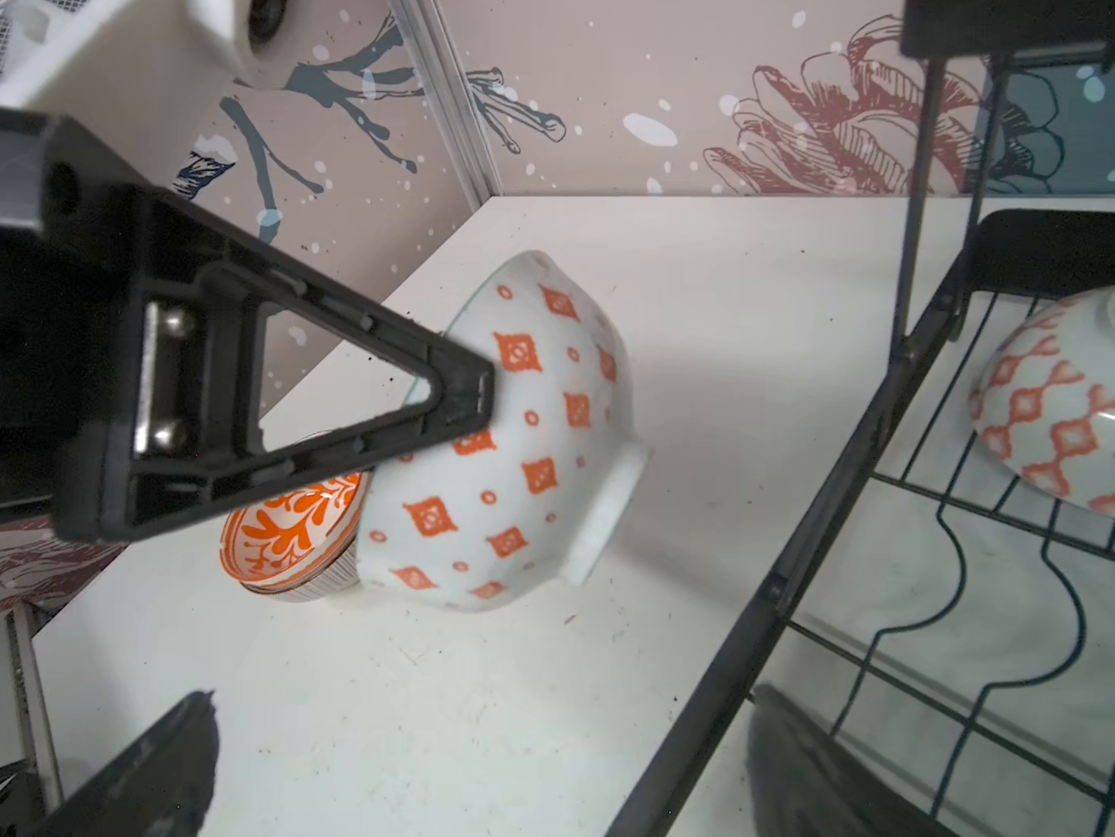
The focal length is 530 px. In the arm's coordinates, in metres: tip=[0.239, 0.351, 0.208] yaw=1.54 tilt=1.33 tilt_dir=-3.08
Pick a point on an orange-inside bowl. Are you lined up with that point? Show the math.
Orange-inside bowl: pixel (294, 537)
Going straight down, the gripper lands: below the image
Gap right in the image ≈ -0.214 m
Gap up in the image ≈ 0.203 m
Image right, in the arm's axes = (cos(yaw), sin(yaw)) = (cos(1.54), sin(1.54)) = (0.031, 1.000)
Image up, in the arm's axes = (-sin(yaw), cos(yaw)) = (-1.000, 0.031)
Move = gap right × image right + gap up × image up = -0.214 × (0.031, 1.000) + 0.203 × (-1.000, 0.031) = (-0.210, -0.208) m
Goal = tip + move = (0.239, 0.351) + (-0.210, -0.208) = (0.029, 0.143) m
Distance to move = √((-0.210)² + (-0.208)²) = 0.296 m
Lined up (within 0.02 m)? 0.296 ≥ 0.02, so no
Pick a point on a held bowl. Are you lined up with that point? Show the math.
Held bowl: pixel (517, 454)
Going straight down, the gripper lands: below the image
Gap right in the image ≈ 0.009 m
Gap up in the image ≈ 0.054 m
Image right, in the arm's axes = (cos(yaw), sin(yaw)) = (cos(1.54), sin(1.54)) = (0.031, 1.000)
Image up, in the arm's axes = (-sin(yaw), cos(yaw)) = (-1.000, 0.031)
Move = gap right × image right + gap up × image up = 0.009 × (0.031, 1.000) + 0.054 × (-1.000, 0.031) = (-0.054, 0.011) m
Goal = tip + move = (0.239, 0.351) + (-0.054, 0.011) = (0.185, 0.362) m
Distance to move = √((-0.054)² + 0.011²) = 0.055 m
Lined up (within 0.02 m)? 0.055 ≥ 0.02, so no
